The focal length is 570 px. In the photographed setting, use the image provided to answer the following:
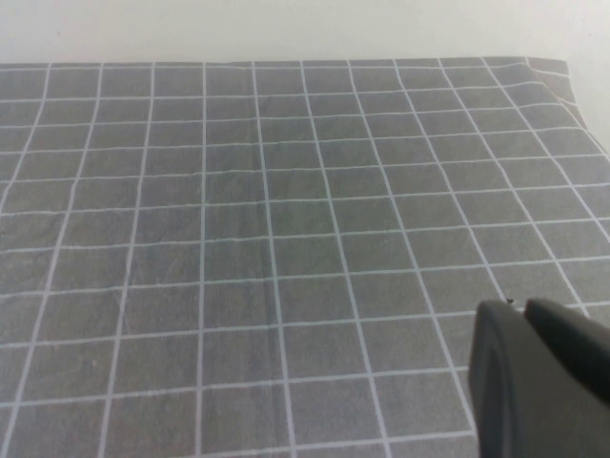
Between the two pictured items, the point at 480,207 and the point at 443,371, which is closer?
the point at 443,371

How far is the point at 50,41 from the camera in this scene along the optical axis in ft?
1.71

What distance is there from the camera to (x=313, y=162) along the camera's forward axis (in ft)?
1.43

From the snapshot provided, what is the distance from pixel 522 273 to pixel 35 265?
0.958ft

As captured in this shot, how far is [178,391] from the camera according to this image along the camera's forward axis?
0.914 ft

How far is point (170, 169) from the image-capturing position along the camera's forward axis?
0.42 meters

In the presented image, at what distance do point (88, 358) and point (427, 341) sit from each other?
17.6cm

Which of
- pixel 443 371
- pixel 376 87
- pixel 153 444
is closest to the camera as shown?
pixel 153 444

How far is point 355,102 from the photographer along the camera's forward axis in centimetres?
50.8

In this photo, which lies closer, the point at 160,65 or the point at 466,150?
the point at 466,150

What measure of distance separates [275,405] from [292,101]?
30.3cm

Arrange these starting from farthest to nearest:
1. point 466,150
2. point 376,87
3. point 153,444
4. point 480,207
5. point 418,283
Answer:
point 376,87, point 466,150, point 480,207, point 418,283, point 153,444

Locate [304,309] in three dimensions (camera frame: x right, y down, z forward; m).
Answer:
(0.004, 0.042, 0.324)

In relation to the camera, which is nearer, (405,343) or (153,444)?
(153,444)

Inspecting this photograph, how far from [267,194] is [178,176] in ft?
0.22

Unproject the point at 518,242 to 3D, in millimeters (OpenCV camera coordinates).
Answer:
(144, 5, 378)

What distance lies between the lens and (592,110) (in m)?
0.61

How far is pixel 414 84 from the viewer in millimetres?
535

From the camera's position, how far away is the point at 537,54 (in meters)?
0.59

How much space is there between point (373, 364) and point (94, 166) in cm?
25.2

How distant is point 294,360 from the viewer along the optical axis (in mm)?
296

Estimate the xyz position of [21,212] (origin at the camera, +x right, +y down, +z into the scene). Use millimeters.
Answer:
(-179, -15, 377)

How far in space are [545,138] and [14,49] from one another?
18.44 inches
